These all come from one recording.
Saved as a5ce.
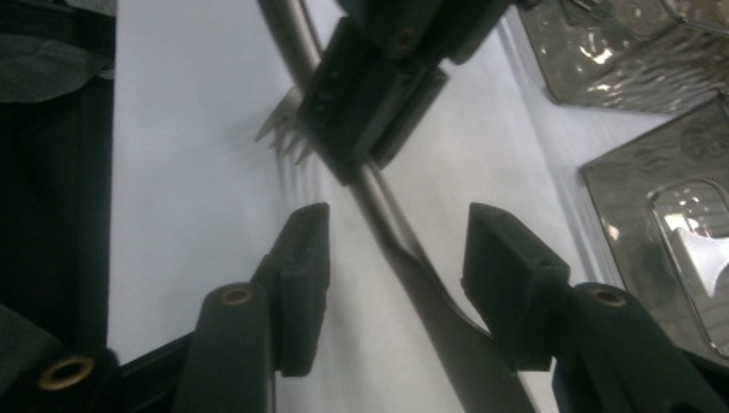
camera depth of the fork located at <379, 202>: 11.2 centimetres
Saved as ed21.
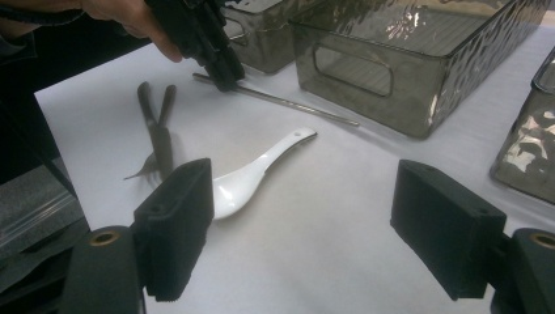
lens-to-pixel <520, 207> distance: 18.6 centimetres
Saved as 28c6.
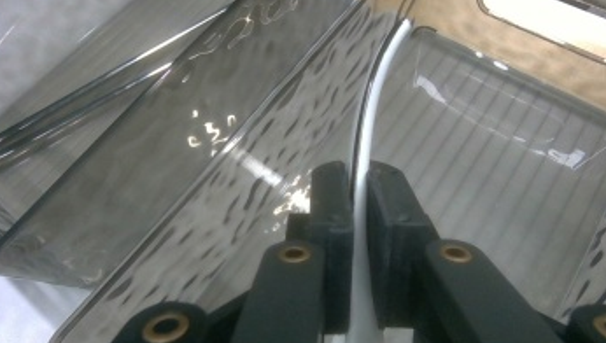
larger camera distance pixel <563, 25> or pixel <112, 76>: pixel <112, 76>
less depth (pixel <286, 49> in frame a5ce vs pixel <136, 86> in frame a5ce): pixel <286, 49> in frame a5ce
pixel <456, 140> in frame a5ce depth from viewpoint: 20.0 centimetres
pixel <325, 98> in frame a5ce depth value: 9.7 centimetres
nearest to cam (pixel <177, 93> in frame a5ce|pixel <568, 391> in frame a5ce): pixel <568, 391> in frame a5ce
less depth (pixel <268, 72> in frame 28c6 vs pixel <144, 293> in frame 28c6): pixel <144, 293> in frame 28c6
